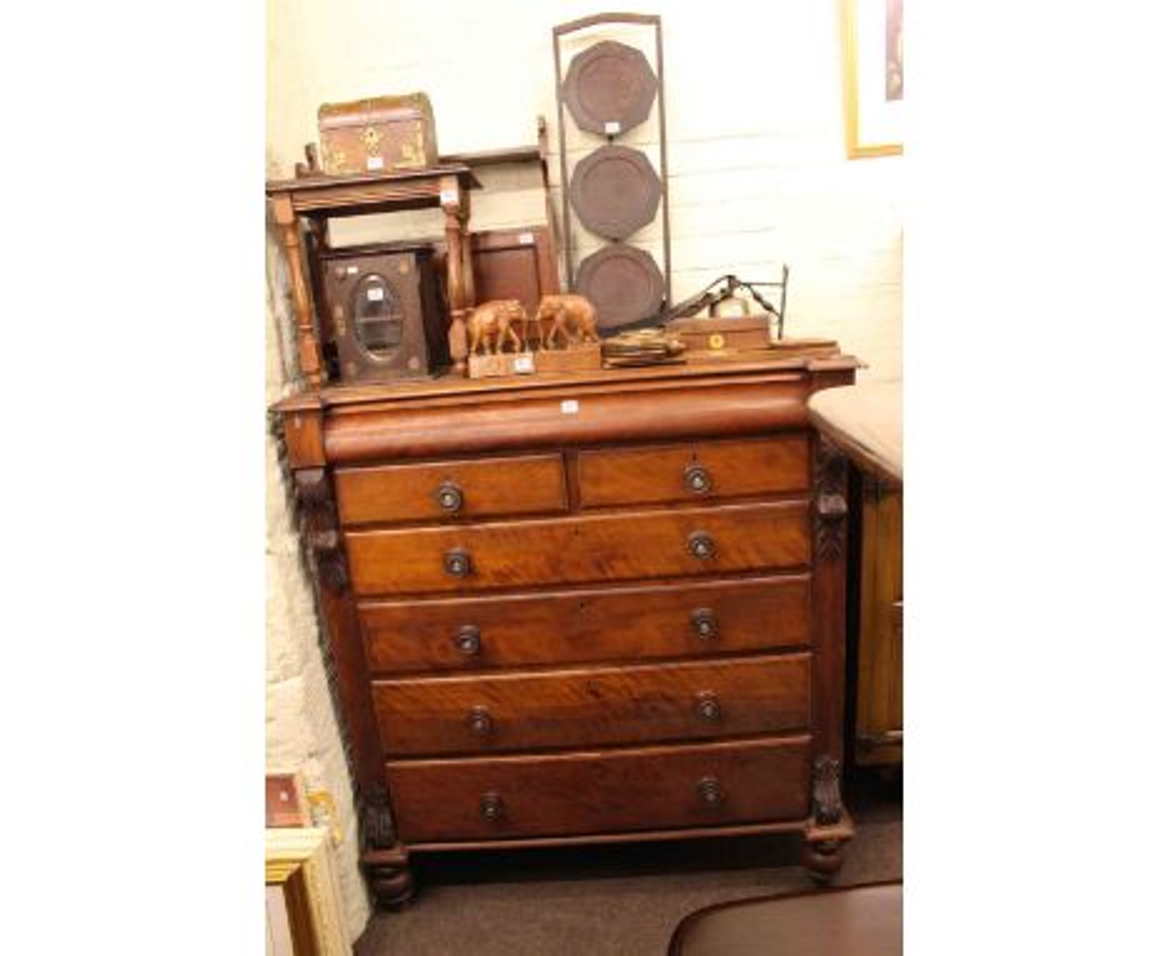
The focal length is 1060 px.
10 cm wide hole, the wooden tray at pixel (616, 191) pass or not
Answer yes or no.
no

Guess the length of the decorative box lid.
Around 24 cm, longest side.

To pick up the serving tray at pixel (609, 88), how wide is it across?
roughly 22 cm

Would the mahogany chest of drawers at pixel (581, 606) go between two walls 200 cm apart? Answer yes or no.
yes

Out of the serving tray at pixel (609, 88) and the chest of drawers top at pixel (554, 409), which is closer in?
The chest of drawers top.

Give an estimate of the overall length of the chest of drawers top at pixel (554, 409).
Around 118 cm long.

